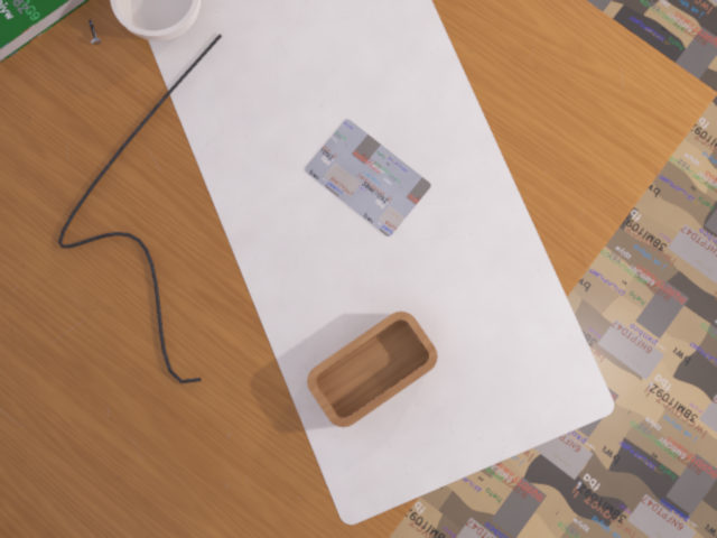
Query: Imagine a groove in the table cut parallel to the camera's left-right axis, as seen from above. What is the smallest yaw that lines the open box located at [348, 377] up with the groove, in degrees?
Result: 34
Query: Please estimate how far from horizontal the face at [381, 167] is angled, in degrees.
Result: 0
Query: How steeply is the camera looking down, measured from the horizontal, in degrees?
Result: 83
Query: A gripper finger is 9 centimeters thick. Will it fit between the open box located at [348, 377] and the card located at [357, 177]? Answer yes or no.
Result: No
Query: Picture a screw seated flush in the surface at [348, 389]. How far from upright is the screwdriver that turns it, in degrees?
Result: 0
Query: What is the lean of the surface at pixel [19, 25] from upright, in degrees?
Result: 89
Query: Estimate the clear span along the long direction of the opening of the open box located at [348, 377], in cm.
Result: 8
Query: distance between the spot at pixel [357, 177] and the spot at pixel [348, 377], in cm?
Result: 15
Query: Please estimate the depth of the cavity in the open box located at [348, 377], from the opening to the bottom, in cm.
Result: 2
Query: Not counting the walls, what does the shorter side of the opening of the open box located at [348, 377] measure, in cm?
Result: 4
